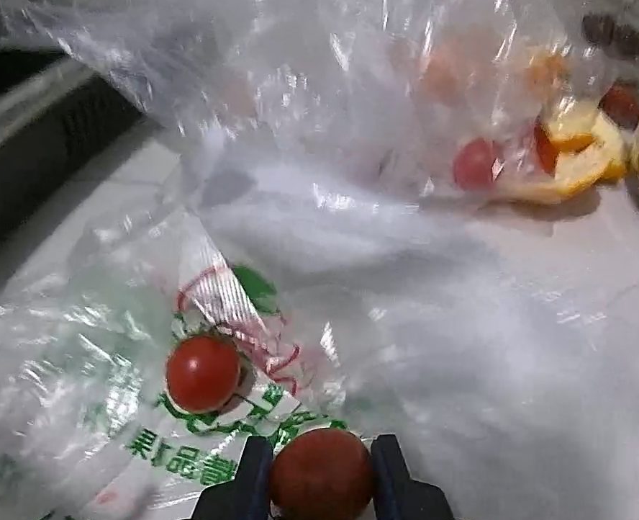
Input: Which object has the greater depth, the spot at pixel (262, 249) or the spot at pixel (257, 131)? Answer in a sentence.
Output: As for the spot at pixel (262, 249) and the spot at pixel (257, 131), the farther away is the spot at pixel (257, 131).
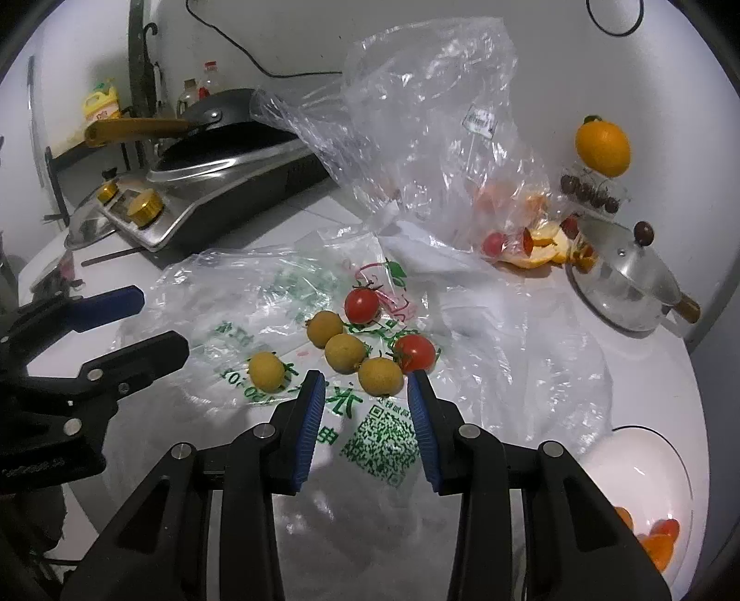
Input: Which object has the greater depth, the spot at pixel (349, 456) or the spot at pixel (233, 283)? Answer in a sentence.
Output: As for the spot at pixel (349, 456) and the spot at pixel (233, 283), the farther away is the spot at pixel (233, 283).
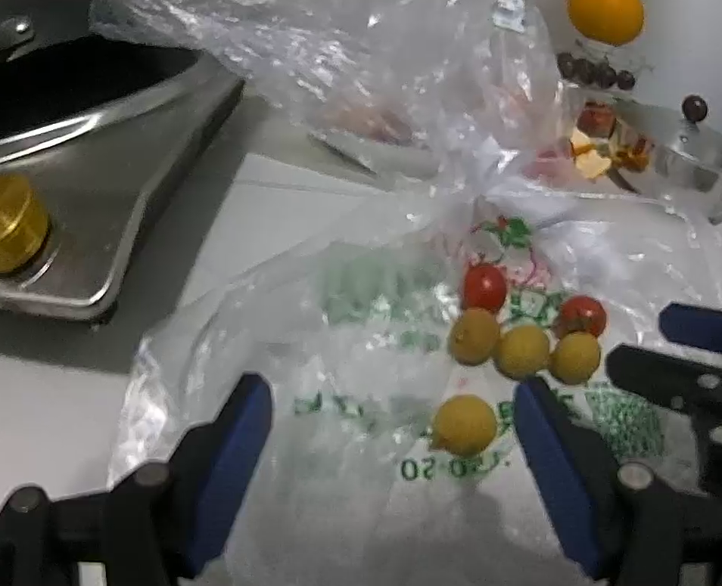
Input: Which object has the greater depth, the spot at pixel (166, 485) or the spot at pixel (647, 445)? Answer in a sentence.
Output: As for the spot at pixel (166, 485) and the spot at pixel (647, 445), the farther away is the spot at pixel (647, 445).
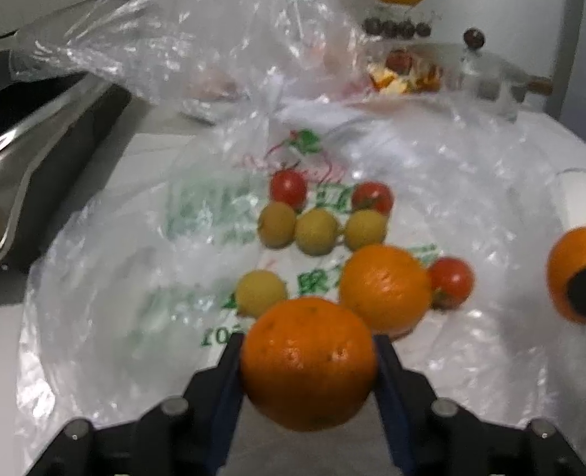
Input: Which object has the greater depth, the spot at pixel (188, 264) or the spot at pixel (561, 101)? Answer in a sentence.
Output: As for the spot at pixel (188, 264) and the spot at pixel (561, 101), the farther away is the spot at pixel (561, 101).
